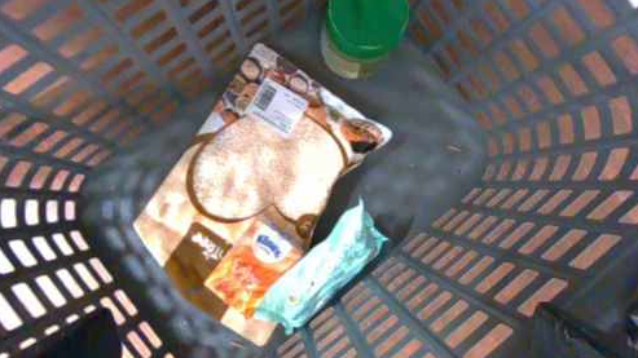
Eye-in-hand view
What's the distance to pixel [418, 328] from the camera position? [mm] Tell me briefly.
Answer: Close to 255 millimeters.
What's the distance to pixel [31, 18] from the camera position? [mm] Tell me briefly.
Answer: Close to 205 millimeters.
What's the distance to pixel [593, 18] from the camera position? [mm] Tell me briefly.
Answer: Close to 243 millimeters.
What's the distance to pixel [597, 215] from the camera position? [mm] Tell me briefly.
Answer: Close to 234 millimeters.
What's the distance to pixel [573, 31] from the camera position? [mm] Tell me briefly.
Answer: Close to 259 millimeters.
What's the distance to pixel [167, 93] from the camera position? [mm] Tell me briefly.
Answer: Close to 355 millimeters.
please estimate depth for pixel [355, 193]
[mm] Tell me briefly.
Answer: 408 millimeters from the camera.
